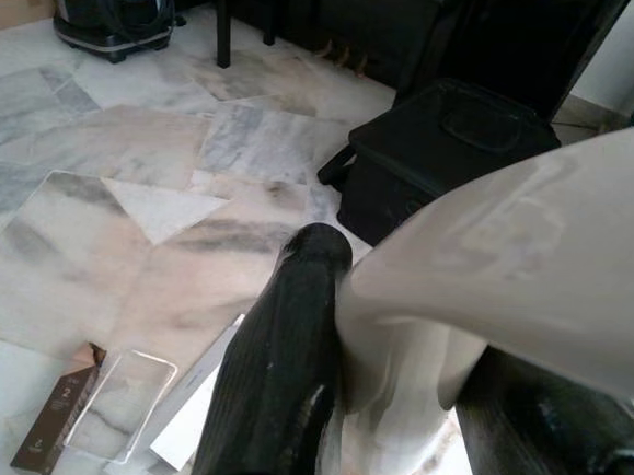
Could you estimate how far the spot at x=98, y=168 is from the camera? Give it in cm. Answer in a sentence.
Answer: Its depth is about 108.0 cm.
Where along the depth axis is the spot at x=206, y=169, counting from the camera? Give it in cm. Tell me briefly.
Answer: 114.5 cm.
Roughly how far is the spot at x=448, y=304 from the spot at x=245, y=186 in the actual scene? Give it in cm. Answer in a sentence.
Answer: That's roughly 108.0 cm.
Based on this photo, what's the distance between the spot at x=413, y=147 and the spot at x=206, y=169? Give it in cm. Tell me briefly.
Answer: Estimated: 53.3 cm.
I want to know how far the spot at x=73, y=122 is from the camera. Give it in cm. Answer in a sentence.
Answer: I'd say 117.7 cm.
